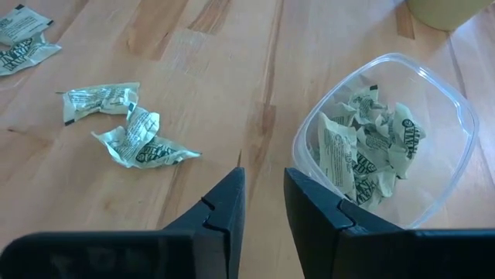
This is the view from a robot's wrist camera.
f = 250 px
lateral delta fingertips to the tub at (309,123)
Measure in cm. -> right by 3.2 centimetres
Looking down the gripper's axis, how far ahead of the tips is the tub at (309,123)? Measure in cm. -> 6.5 centimetres
